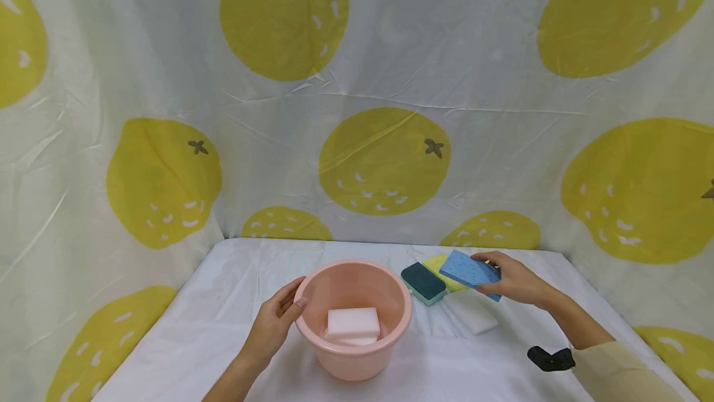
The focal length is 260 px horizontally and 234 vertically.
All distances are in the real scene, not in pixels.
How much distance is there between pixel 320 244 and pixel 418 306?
0.341 m

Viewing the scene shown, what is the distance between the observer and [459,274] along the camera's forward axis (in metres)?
0.524

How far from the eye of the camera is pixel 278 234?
805 mm

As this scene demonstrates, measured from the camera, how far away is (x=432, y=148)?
623mm

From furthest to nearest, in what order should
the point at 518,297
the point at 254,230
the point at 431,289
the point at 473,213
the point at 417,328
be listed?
the point at 254,230 → the point at 473,213 → the point at 431,289 → the point at 417,328 → the point at 518,297

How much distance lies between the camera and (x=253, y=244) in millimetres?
795

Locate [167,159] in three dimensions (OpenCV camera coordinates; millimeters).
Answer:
(-414, -104, 589)

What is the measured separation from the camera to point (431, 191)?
0.694 meters

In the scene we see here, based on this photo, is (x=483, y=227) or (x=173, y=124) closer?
(x=173, y=124)

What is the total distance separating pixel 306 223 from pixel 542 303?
0.569 m

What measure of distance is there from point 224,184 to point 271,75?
0.348m

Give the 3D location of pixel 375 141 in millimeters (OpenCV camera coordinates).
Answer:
(58, -155, 616)

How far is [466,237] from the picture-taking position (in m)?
0.745

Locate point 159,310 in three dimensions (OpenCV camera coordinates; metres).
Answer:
(-0.422, 0.271, 0.577)

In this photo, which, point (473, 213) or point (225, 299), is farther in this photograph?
point (473, 213)

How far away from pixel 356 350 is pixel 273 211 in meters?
0.497

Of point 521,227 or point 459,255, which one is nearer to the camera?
point 459,255

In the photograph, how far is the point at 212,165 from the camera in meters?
0.705

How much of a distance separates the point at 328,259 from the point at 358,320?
0.252m

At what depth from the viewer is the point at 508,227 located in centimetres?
72.8

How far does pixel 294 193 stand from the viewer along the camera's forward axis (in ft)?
2.313

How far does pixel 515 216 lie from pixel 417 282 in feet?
1.155

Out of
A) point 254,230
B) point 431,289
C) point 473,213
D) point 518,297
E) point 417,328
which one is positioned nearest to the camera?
point 518,297
